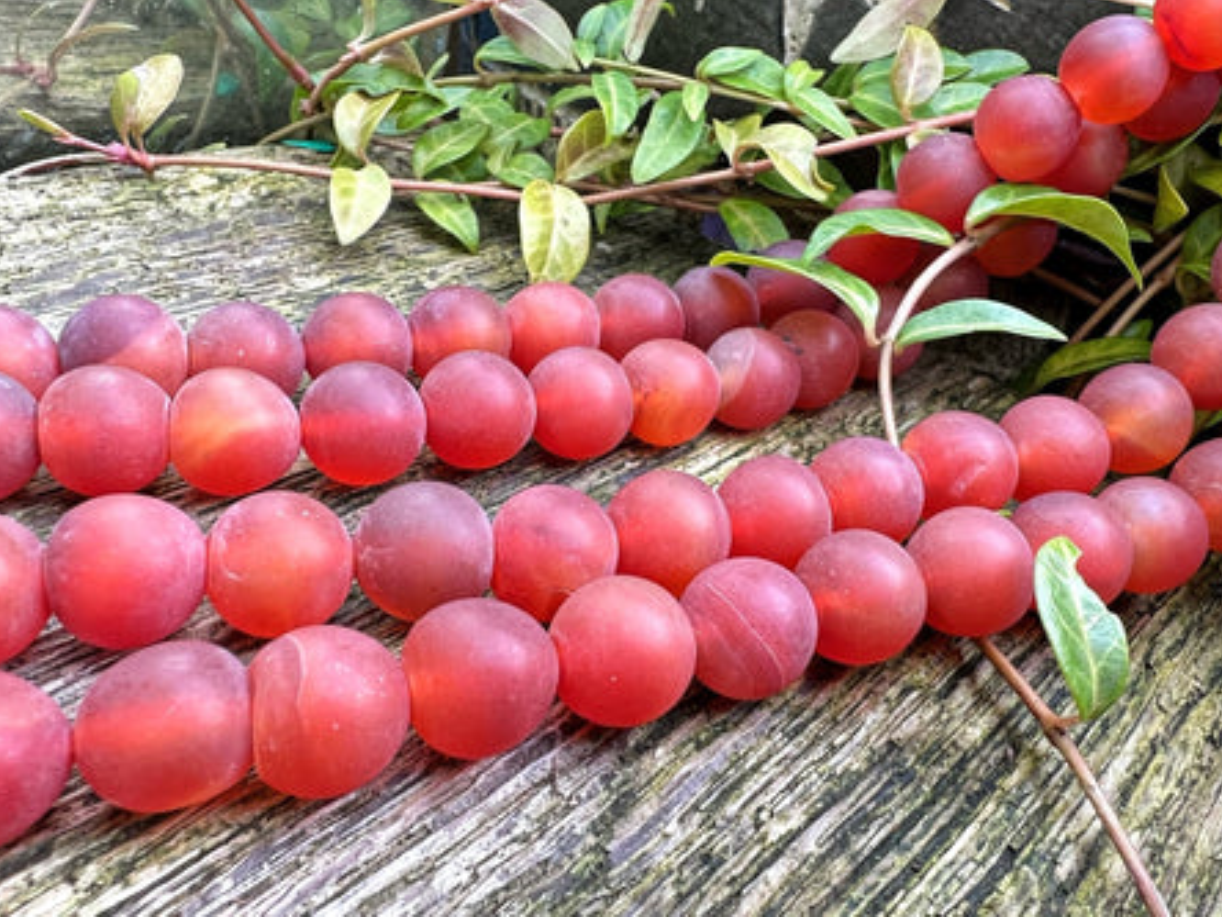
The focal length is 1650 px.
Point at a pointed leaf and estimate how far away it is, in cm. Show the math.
Location: (1080, 629)
Endpoints: (1049, 541), (1107, 706)
Size in pixels = √((1107 − 1049)² + (706 − 541)²) = 175 px
Actual size ≈ 1.1 cm
Depth = focal length × actual size ÷ size in pixels = 1650 × 1.1 ÷ 175 = 10.4 cm
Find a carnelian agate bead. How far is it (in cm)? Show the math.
Location: (166, 728)
Endpoints: (83, 777), (246, 676)
Size in pixels = √((246 − 83)² + (777 − 676)²) = 192 px
Actual size ≈ 1.1 cm
Depth = focal length × actual size ÷ size in pixels = 1650 × 1.1 ÷ 192 = 9.5 cm
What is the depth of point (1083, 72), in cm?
13.1
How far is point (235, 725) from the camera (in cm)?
9.3
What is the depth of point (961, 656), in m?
0.117
